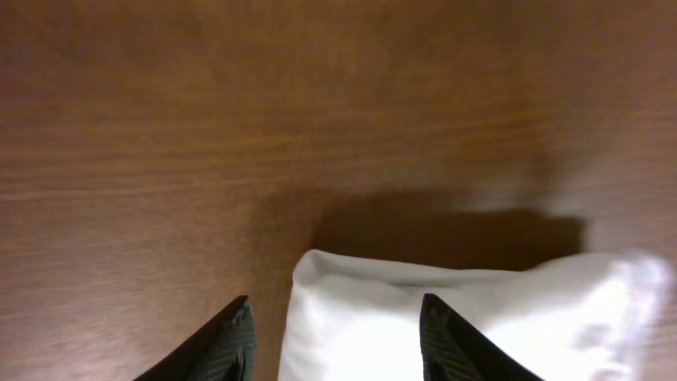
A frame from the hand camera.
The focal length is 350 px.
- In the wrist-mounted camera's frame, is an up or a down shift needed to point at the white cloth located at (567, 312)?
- down
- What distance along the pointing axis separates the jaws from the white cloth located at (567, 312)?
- 7.2 cm
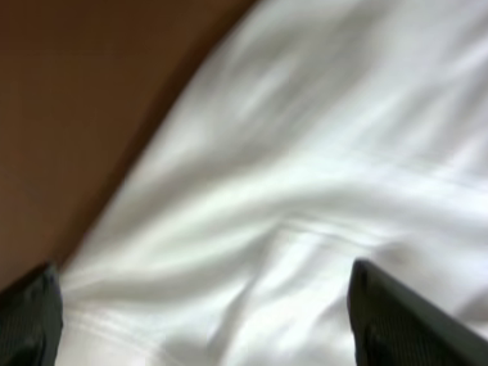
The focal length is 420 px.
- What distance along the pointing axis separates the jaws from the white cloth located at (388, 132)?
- 8.0 cm
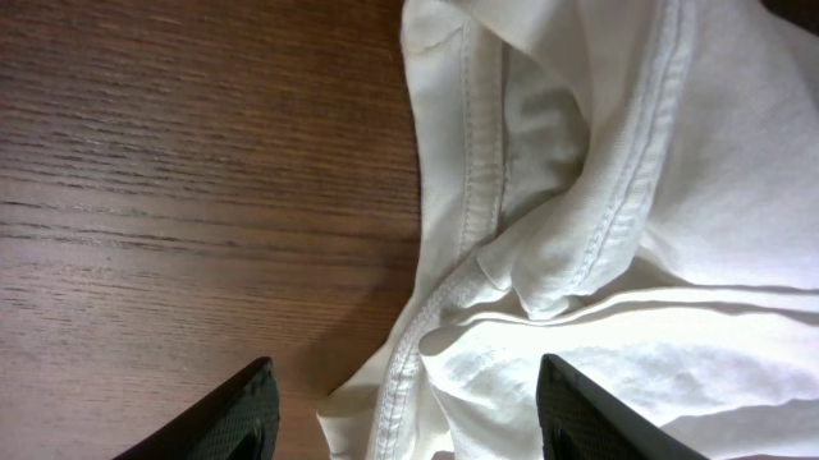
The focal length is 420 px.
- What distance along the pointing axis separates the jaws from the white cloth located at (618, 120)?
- 1.1 cm
